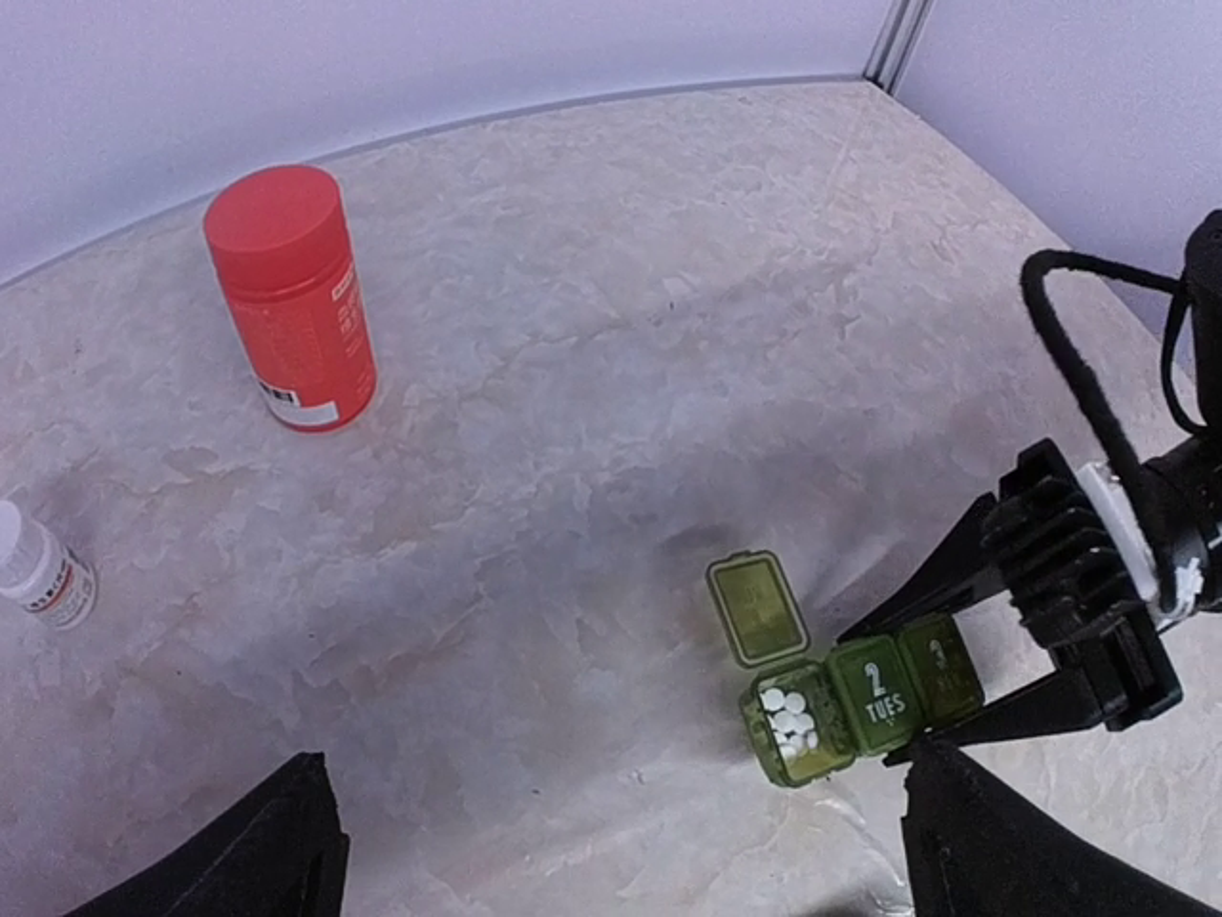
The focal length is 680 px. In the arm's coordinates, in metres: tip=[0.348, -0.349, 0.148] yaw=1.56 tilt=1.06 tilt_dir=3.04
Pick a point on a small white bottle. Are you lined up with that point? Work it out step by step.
Small white bottle: pixel (48, 581)
Going straight down, the gripper lands at: (558, 834)
Error right in the picture ≈ -0.200 m
Error up in the picture ≈ 0.061 m
Picture right, in the arm's axes = (cos(yaw), sin(yaw)) = (cos(1.56), sin(1.56)) = (0.011, 1.000)
Picture up, in the arm's axes = (-sin(yaw), cos(yaw)) = (-1.000, 0.011)
Move = error right · picture right + error up · picture up = -0.200 · (0.011, 1.000) + 0.061 · (-1.000, 0.011) = (-0.063, -0.199) m
New position = tip + move = (0.348, -0.349) + (-0.063, -0.199) = (0.285, -0.548) m
Distance to move = √((-0.063)² + (-0.199)²) = 0.209 m
Lined up (within 0.02 m)? 0.209 ≥ 0.02, so no
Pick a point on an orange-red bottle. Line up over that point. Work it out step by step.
Orange-red bottle: pixel (273, 228)
Going straight down, the gripper lands at: (558, 834)
Error right in the picture ≈ -0.110 m
Error up in the picture ≈ 0.166 m
Picture right, in the arm's axes = (cos(yaw), sin(yaw)) = (cos(1.56), sin(1.56)) = (0.011, 1.000)
Picture up, in the arm's axes = (-sin(yaw), cos(yaw)) = (-1.000, 0.011)
Move = error right · picture right + error up · picture up = -0.110 · (0.011, 1.000) + 0.166 · (-1.000, 0.011) = (-0.167, -0.108) m
New position = tip + move = (0.348, -0.349) + (-0.167, -0.108) = (0.181, -0.457) m
Distance to move = √((-0.167)² + (-0.108)²) = 0.199 m
Lined up before moving (within 0.02 m)? 0.199 ≥ 0.02, so no
